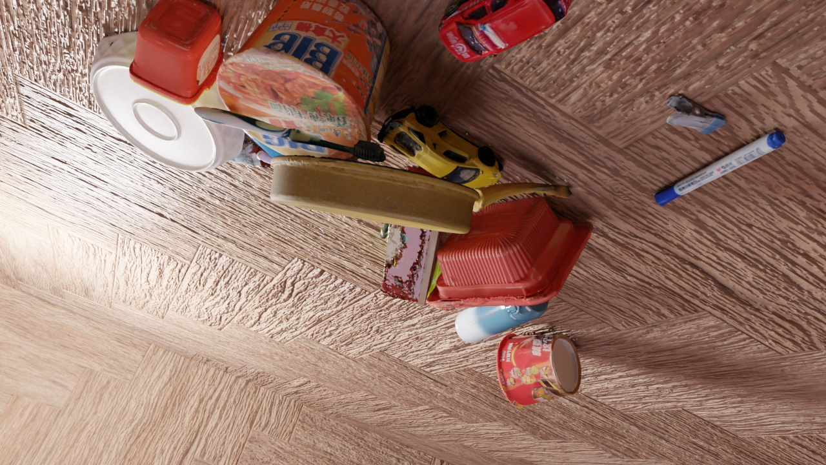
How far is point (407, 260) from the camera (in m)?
0.726
